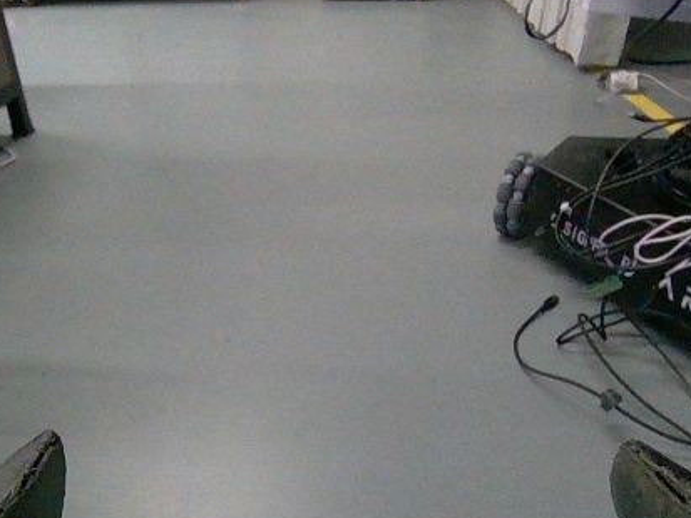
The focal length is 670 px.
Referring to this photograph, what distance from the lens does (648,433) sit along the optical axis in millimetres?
828

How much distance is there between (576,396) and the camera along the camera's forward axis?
2.917 ft

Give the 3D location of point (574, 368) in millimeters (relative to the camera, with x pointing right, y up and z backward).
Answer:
(315, -153, -941)

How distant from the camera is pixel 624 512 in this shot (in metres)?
0.098

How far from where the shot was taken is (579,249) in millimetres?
1045

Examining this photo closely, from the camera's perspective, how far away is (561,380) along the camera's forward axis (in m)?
0.918

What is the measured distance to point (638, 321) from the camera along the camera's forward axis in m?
0.990

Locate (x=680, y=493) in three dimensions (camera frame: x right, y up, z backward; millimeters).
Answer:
(43, -30, -87)

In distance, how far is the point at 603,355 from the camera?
0.965m

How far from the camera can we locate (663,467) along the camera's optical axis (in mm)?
92

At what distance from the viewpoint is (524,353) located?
0.969 metres
